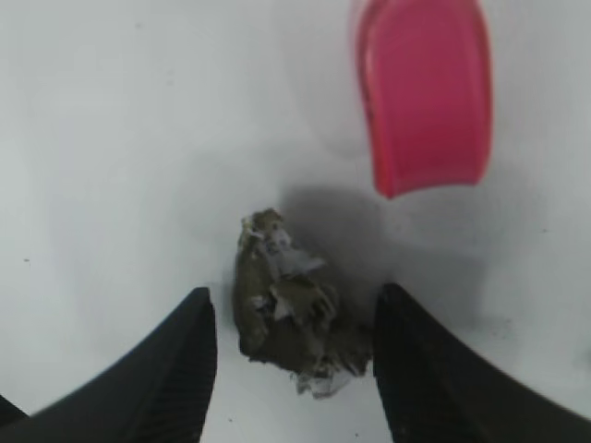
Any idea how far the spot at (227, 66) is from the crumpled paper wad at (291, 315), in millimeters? It's about 58 millimeters.
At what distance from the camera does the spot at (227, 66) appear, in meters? I'd say 0.102 meters.
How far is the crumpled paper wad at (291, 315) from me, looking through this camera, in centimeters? Around 10.3 centimeters.
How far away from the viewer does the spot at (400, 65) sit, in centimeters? Around 6.4 centimeters.
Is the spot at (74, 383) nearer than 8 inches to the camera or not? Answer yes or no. Yes.
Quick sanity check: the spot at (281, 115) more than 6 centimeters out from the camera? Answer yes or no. Yes.
